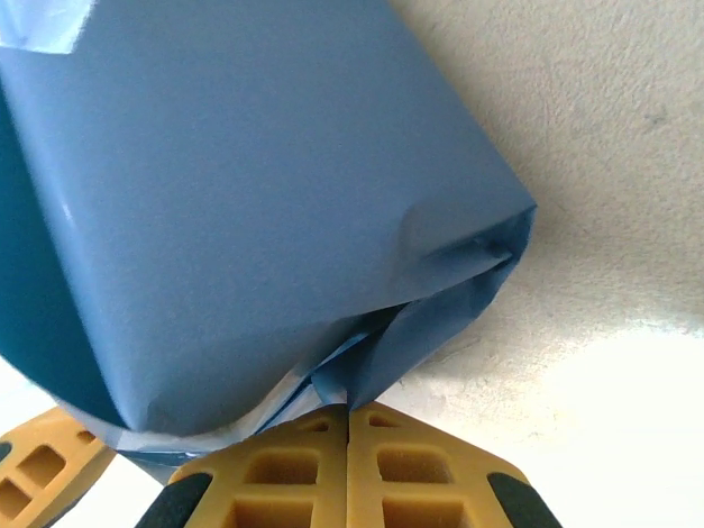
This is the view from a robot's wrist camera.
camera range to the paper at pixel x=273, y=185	6.4 cm.
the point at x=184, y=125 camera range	6.1 cm.
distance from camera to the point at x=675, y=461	9.3 cm.
